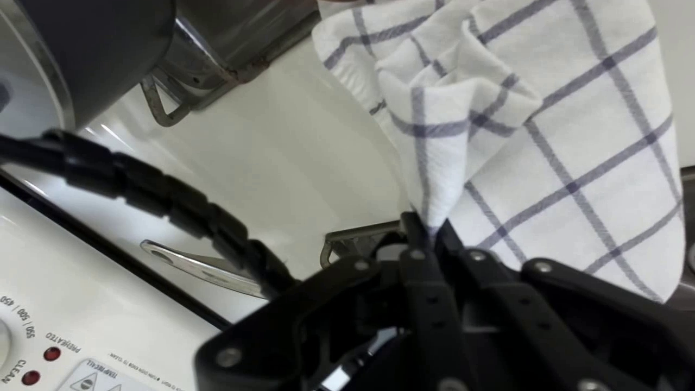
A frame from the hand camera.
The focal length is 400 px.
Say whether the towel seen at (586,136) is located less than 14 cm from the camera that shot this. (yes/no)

no

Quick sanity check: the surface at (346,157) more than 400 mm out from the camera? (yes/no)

no

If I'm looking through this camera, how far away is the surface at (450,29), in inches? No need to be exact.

That's 7 in.

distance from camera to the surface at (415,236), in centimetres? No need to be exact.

Looks like 14 cm.

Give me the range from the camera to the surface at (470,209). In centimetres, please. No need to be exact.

Somewhere near 20 cm.

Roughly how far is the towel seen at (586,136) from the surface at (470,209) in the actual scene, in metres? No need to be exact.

~0.06 m

